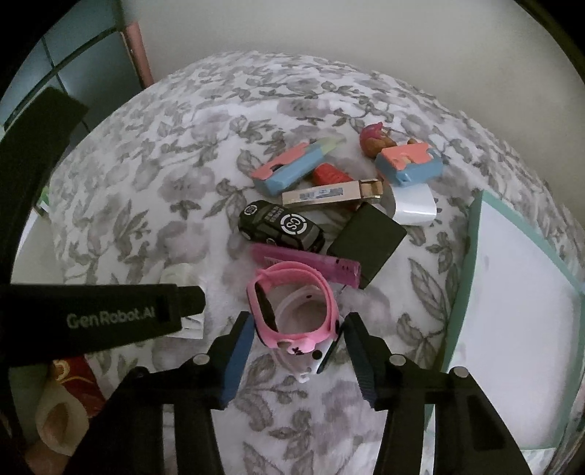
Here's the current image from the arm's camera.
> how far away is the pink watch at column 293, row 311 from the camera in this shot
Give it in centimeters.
14.1 centimeters.
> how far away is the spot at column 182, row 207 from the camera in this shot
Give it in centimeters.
20.5 centimeters.
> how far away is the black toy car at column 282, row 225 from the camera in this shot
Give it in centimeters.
15.9 centimeters.
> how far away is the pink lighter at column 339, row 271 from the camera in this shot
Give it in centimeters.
13.9 centimeters.
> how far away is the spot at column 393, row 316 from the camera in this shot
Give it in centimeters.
15.6 centimeters.
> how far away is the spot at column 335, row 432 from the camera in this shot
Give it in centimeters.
12.1 centimeters.
